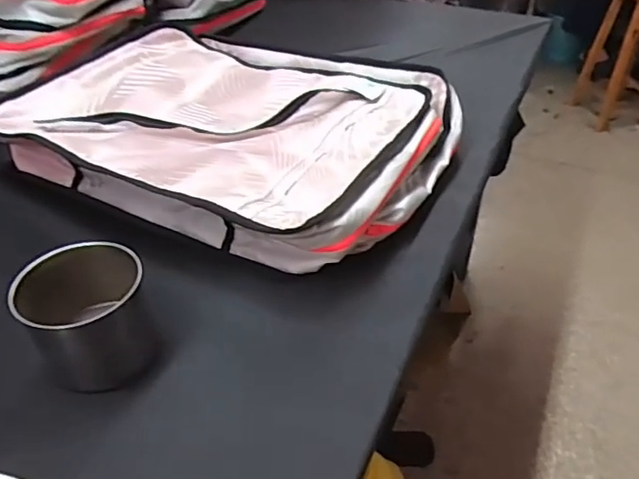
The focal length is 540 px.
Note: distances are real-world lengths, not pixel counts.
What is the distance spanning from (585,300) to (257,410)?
4.261ft

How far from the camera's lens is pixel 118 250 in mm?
501

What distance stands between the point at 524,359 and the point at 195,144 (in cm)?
105.1

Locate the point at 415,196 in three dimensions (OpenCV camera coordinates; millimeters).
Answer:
(115, -52, 645)

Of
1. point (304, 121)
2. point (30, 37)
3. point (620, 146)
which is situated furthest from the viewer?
point (620, 146)

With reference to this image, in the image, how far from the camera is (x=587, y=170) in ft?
6.680

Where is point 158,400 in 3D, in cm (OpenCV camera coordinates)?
(-14.4, 14.5, 50.1)

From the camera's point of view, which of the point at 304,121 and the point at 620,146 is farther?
the point at 620,146

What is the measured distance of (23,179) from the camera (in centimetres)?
72.7

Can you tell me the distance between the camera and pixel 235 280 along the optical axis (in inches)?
22.88

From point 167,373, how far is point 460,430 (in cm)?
92.4

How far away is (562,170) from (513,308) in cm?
81.0

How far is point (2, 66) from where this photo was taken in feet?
2.646

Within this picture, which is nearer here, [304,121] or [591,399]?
[304,121]

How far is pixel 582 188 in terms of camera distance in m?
1.960

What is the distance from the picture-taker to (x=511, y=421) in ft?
4.084

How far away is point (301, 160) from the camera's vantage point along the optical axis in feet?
2.066

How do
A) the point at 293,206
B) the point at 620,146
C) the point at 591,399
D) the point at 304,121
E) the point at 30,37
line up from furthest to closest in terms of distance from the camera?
1. the point at 620,146
2. the point at 591,399
3. the point at 30,37
4. the point at 304,121
5. the point at 293,206

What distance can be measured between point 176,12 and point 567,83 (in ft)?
6.729

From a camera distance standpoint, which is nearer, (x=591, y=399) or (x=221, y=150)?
(x=221, y=150)

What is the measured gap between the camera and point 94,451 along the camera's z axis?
1.515ft

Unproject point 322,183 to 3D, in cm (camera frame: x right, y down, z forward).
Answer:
(0.4, -6.1, 58.8)

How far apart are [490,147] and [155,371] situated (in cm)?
57.3
